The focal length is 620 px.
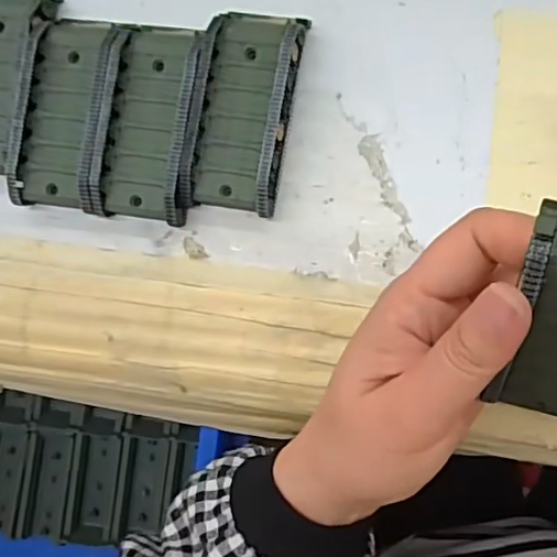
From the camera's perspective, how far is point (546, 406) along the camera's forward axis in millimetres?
219

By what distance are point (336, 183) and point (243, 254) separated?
0.184 ft

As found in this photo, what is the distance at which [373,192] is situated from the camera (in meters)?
0.29

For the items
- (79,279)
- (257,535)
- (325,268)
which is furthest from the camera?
(79,279)

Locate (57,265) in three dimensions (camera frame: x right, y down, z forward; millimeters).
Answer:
(-105, -6, 330)

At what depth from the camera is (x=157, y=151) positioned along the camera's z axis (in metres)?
0.31

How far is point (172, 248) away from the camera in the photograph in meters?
0.32

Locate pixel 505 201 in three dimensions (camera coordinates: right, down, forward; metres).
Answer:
(0.104, -0.035, 0.269)

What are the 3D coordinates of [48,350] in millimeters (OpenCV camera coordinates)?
(-108, 36, 324)

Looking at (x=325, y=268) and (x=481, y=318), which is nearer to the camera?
(x=481, y=318)

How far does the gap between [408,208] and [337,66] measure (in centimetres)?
7.9

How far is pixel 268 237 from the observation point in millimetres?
302

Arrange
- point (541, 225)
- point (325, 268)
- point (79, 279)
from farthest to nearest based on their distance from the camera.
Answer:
1. point (79, 279)
2. point (325, 268)
3. point (541, 225)

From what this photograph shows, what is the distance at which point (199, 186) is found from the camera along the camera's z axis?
30.3 centimetres

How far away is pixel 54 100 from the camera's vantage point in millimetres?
329

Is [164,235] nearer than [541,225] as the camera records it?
No

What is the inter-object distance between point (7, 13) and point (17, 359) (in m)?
0.17

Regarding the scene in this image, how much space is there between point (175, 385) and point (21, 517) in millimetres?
373

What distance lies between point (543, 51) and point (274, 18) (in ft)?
0.42

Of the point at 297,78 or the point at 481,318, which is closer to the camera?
the point at 481,318

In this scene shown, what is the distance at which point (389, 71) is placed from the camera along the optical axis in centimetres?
29.4

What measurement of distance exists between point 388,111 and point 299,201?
0.197ft

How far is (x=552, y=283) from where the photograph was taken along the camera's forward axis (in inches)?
6.58
